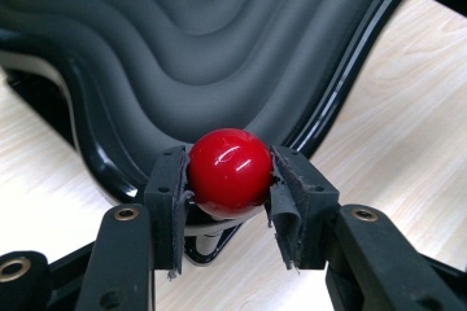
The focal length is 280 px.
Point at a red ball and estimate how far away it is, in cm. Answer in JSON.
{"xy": [230, 172], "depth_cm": 8.9}
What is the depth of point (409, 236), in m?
0.24
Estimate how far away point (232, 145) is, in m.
0.09
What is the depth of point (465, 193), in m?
0.26
